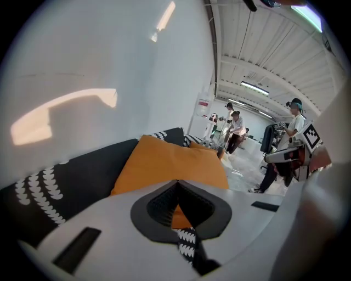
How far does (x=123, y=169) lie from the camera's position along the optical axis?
0.970 ft

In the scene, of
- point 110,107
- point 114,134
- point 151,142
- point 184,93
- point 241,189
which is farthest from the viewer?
point 241,189

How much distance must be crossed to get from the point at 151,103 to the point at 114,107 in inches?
9.77

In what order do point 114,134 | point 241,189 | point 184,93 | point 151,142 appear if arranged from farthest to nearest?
1. point 241,189
2. point 184,93
3. point 151,142
4. point 114,134

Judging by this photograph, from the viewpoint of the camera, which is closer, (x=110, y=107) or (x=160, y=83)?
(x=110, y=107)

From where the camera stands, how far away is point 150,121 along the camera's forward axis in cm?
55.1

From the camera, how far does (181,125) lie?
1.187 m

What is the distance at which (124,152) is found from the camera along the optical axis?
0.372m

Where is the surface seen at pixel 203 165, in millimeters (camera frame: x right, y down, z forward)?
(132, 117, 363)

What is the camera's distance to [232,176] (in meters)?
1.466

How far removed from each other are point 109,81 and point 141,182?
0.403 meters

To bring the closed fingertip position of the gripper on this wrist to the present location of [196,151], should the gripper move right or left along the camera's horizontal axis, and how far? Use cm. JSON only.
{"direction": "right", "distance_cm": 11.0}

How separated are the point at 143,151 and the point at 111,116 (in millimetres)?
214

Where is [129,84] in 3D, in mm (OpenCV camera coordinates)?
(-210, -259, 311)

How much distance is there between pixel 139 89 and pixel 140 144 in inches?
11.32

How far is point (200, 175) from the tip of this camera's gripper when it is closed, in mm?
250

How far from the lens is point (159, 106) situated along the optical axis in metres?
0.571

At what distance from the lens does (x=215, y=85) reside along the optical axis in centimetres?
387.5

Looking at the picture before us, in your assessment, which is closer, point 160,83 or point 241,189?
point 160,83

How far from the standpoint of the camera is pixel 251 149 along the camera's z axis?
3215 millimetres

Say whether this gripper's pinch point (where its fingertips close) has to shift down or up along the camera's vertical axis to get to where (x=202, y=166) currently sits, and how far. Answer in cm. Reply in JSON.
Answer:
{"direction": "down", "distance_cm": 6.5}

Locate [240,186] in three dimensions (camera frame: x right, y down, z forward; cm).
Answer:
(124.6, 87.0, 121.8)

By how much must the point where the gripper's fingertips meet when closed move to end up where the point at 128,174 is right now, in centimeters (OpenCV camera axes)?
(-18.1, 7.3, 16.7)

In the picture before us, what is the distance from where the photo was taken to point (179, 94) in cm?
77.2

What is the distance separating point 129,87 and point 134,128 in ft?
0.729

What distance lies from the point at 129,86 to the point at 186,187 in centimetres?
44.5

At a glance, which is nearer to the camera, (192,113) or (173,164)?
(173,164)
